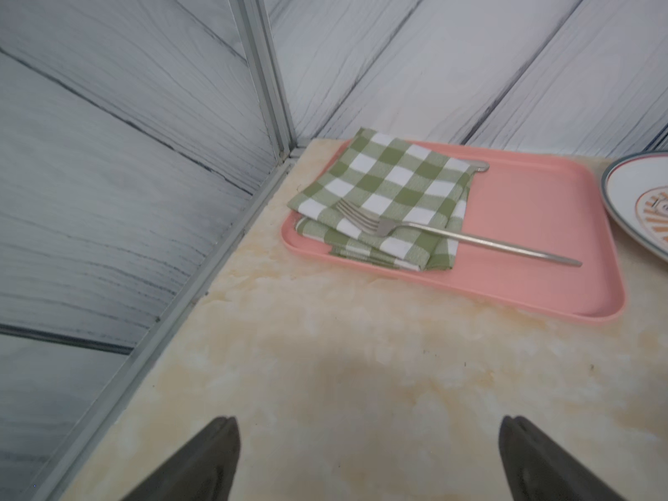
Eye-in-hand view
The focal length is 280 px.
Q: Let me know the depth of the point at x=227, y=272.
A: 11.1 inches
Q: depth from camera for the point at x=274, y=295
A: 9.9 inches
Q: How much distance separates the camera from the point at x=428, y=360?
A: 7.7 inches
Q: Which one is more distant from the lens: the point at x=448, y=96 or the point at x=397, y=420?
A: the point at x=448, y=96
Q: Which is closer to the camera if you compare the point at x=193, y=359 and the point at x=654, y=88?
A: the point at x=193, y=359
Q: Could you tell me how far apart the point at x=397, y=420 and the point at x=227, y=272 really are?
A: 7.8 inches
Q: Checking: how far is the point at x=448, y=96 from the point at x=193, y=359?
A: 15.1 inches
